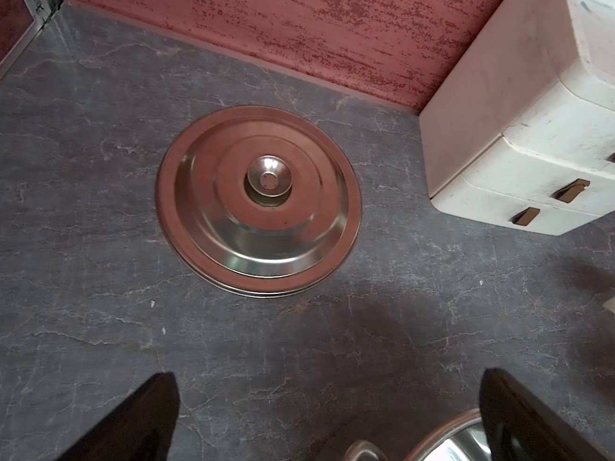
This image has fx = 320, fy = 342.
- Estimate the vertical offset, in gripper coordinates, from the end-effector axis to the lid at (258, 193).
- Down: 75 mm.
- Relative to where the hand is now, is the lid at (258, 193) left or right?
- Left.
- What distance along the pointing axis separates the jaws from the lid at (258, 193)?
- ~292 mm.
